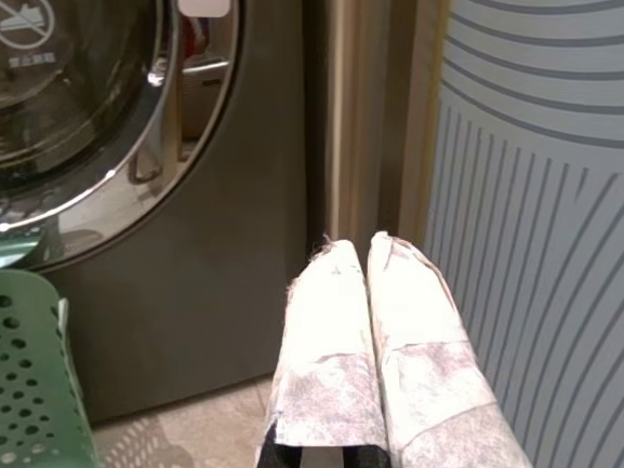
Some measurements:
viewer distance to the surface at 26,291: 29.0 inches
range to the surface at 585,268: 11.2 inches
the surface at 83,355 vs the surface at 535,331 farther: the surface at 83,355
